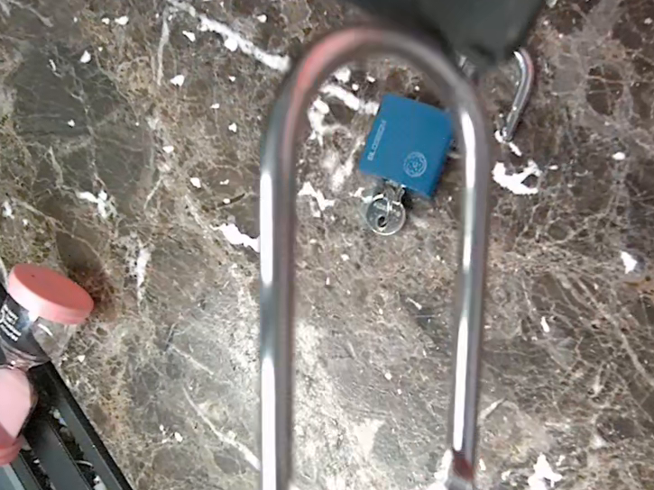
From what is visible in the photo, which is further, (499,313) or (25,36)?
(25,36)

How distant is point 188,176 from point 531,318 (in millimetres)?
191

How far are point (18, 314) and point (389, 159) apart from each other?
0.671ft

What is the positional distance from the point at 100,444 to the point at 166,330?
76 millimetres

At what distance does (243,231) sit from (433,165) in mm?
106

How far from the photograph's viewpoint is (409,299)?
278 mm

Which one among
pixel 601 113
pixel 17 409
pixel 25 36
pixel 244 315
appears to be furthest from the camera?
pixel 25 36

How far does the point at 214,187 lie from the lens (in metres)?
0.33

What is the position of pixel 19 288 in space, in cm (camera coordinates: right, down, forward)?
(-15.7, 2.3, 31.6)

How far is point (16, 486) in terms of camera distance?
1.150 ft

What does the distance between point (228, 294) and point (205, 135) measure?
82 millimetres

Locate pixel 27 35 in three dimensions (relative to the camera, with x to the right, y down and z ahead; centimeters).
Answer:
(-18.3, -11.7, 39.8)

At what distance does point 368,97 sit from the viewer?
0.30m

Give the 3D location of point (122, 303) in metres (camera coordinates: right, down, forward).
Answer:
(-0.114, 0.033, 0.343)

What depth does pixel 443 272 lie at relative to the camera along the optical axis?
0.27 meters

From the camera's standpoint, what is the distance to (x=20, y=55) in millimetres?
398

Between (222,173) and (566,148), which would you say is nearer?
(566,148)

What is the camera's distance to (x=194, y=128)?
0.34 metres

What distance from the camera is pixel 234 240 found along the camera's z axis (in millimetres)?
320

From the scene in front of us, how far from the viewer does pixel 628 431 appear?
23.4 cm

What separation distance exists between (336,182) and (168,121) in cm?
10.8

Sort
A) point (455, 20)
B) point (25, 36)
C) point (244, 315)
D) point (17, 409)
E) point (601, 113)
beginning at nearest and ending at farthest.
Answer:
1. point (455, 20)
2. point (601, 113)
3. point (244, 315)
4. point (17, 409)
5. point (25, 36)
